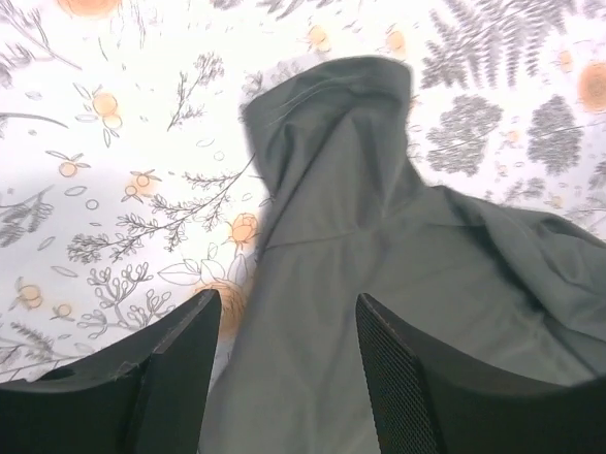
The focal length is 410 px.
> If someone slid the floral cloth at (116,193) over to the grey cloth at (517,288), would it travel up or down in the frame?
down
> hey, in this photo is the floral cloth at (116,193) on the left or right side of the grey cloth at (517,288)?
left
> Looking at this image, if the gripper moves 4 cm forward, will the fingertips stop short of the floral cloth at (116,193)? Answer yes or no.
yes
